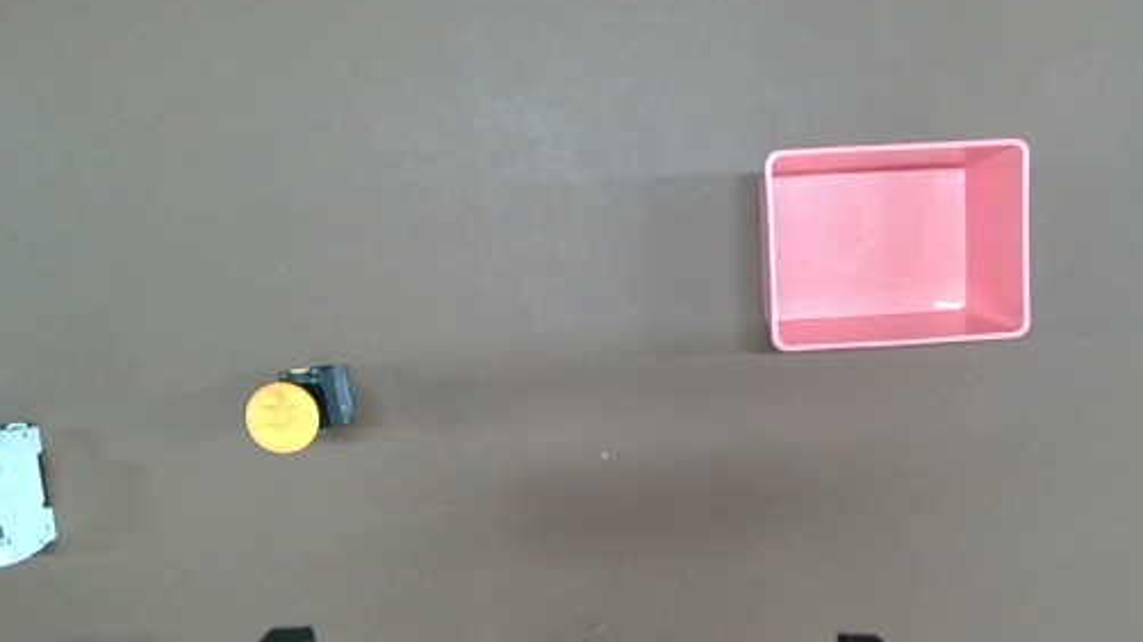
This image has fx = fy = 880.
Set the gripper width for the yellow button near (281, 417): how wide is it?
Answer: 38 mm
